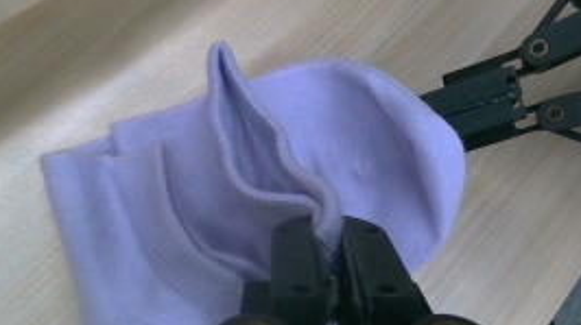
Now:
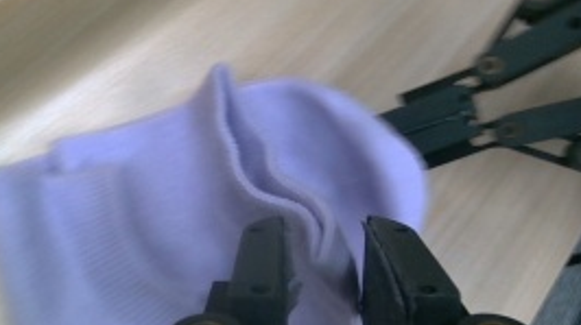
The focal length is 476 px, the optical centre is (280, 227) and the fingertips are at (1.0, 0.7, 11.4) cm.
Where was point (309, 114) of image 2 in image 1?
[352, 94]
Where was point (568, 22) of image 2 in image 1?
out of view
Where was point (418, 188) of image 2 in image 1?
[458, 169]
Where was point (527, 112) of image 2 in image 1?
[574, 95]
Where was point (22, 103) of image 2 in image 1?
[82, 85]
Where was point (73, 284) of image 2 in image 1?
[129, 254]
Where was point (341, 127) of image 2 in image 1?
[384, 107]
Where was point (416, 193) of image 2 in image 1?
[456, 173]
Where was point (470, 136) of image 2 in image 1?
[515, 118]
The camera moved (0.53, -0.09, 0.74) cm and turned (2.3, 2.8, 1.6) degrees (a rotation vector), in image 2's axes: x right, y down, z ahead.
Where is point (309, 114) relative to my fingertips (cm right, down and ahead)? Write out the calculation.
In image 1: (352, 94)
Lens distortion: small, but there's too little parallax to triangulate reliably
Depth by eye ~ 14.0 cm
Right of the camera = (x - centre x) * depth / focal length = (309 - 280) * 14.0 / 476 = 0.9 cm
Down from the camera = (y - centre y) * depth / focal length = (114 - 227) * 14.0 / 476 = -3.3 cm
From the fingertips = (right, down, depth) - fingertips = (0.9, -3.3, 14.0) - (1.0, 0.7, 11.4) = (-0.1, -4.0, 2.6) cm
Would closing now pinch that exact spot? no
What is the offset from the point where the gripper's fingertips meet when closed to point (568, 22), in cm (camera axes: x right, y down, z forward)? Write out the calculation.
In image 1: out of view, so can't triangulate
Depth by eye ~ 13.1 cm
Right of the camera ~ 8.1 cm
Down from the camera ~ -5.7 cm
From the fingertips = (right, down, depth) - fingertips = (8.1, -5.7, 13.1) - (1.0, 0.7, 11.4) = (7.1, -6.4, 1.7) cm
Would closing now pinch that exact spot? no
